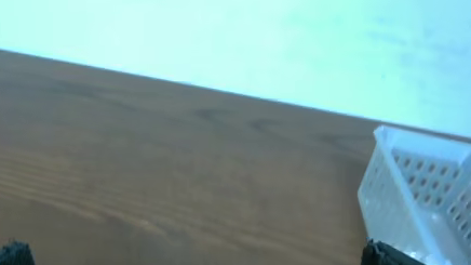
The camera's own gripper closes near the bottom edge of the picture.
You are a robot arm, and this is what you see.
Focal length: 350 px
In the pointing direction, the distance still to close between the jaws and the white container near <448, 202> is 26.3 cm.
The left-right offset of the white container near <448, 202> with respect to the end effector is 29.9 cm to the right.
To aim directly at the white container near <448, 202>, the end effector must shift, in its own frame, down.
